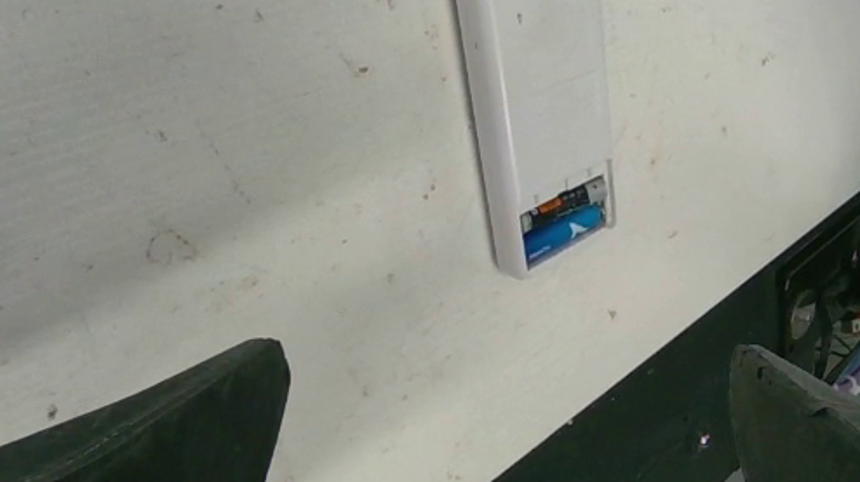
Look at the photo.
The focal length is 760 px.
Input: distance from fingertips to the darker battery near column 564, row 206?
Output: ~133 mm
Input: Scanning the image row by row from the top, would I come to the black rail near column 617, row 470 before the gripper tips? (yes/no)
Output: No
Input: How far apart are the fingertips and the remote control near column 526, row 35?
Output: ~126 mm
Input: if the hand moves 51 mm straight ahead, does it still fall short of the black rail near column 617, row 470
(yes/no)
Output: Yes
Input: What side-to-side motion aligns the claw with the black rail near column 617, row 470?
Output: Right 46 mm
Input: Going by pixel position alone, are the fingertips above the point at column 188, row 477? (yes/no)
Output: Yes
